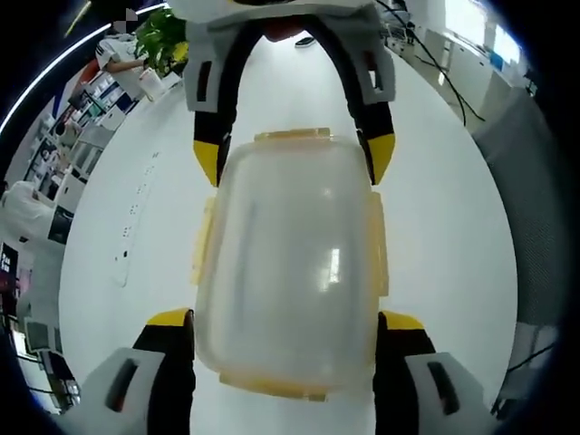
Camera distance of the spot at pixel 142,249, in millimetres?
225 millimetres.
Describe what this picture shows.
A fisheye view of black and grey grippers with yellow tips around a translucent container with yellowish side latches, above a white table in a busy room.
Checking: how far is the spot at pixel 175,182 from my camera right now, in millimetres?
258 millimetres.
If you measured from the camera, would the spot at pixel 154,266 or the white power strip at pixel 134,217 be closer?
The spot at pixel 154,266.
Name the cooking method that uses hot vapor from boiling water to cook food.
Steaming
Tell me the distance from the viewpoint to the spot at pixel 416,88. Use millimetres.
252 millimetres.
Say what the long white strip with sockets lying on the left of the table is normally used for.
Plugging in electrical devices
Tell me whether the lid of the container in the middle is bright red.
No, it's a cloudy white.
